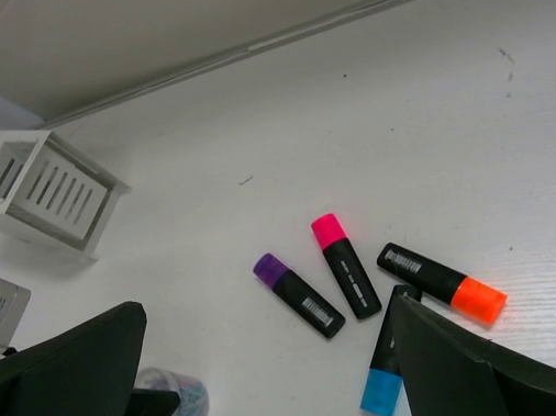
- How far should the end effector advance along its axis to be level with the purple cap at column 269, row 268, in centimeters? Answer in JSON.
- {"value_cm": 17}
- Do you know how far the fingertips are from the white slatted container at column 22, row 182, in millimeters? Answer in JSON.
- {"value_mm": 429}
